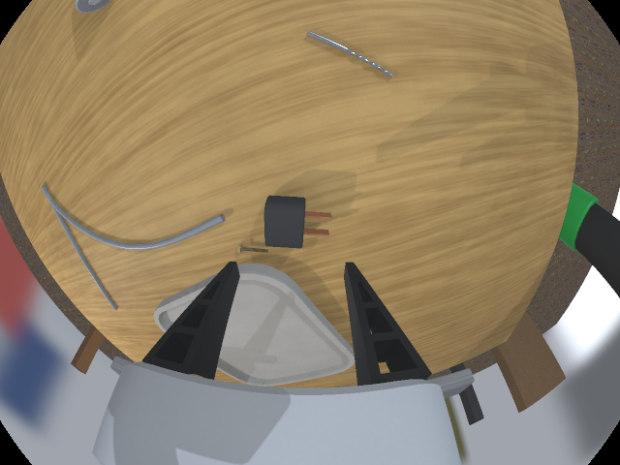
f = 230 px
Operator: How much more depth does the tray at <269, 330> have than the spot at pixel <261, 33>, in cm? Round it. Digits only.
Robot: 13
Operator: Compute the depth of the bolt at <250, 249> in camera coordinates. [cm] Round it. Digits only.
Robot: 16
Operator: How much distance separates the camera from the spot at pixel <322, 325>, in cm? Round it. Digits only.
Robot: 20
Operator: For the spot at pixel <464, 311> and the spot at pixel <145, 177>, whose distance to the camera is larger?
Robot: spot at pixel <464, 311>
